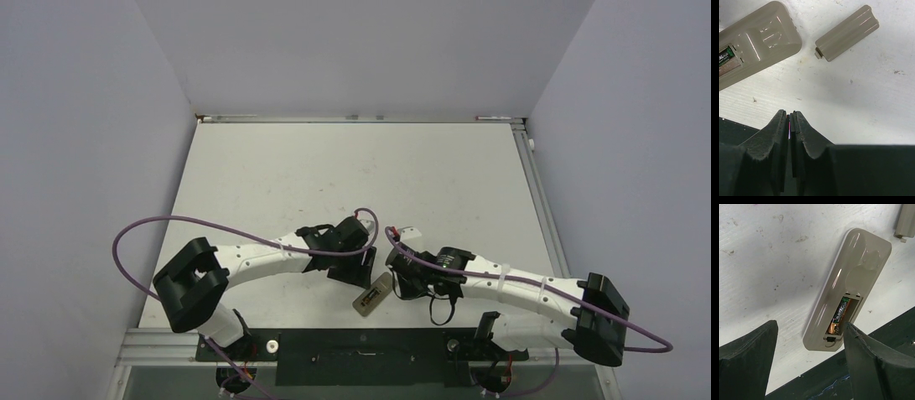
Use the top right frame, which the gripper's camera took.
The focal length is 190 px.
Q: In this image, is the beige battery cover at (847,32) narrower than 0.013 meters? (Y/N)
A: N.
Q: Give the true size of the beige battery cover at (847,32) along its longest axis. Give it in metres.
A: 0.061
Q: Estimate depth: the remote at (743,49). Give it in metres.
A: 0.173
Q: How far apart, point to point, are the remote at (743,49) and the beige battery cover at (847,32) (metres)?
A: 0.095
